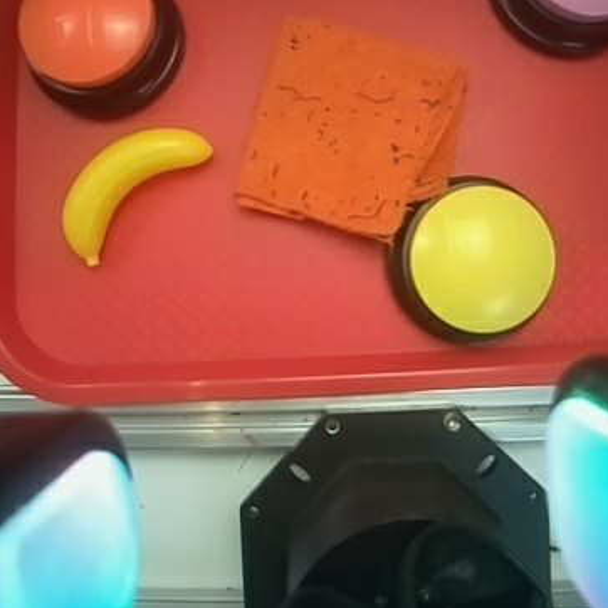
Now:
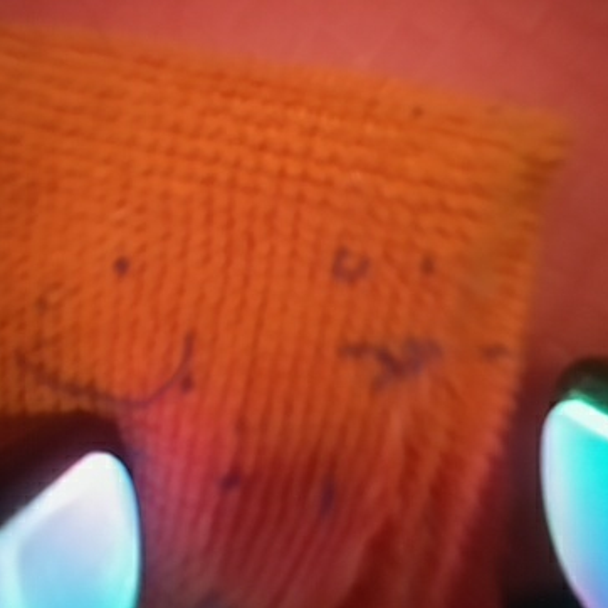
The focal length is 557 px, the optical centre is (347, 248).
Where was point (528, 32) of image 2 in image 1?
[472, 51]
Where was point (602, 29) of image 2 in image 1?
[493, 52]
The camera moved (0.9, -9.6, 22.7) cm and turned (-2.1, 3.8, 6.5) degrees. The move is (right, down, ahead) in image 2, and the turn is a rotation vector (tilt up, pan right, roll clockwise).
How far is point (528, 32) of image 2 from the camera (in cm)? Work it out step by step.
Match in image 1: (472, 51)
Lens distortion: small
With the camera's turn undone = (472, 51) rotated by (2.1, -3.8, -6.5) degrees = (411, 19)
Disparity in x = 411 - 528 = -117 px
Pixels from centre = 411 - 347 = 64 px
Depth = (focal length * move right - pixels from centre * move ahead) / disparity = (557 * 0.9 - 64 * 22.7) / (-117) = (501.3 - 1452.8) / (-117) = -951.5 / (-117) = 8.1 cm
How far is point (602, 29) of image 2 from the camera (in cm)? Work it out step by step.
Match in image 1: (493, 52)
Lens distortion: too large to triangulate
Depth by eye: about 8.3 cm
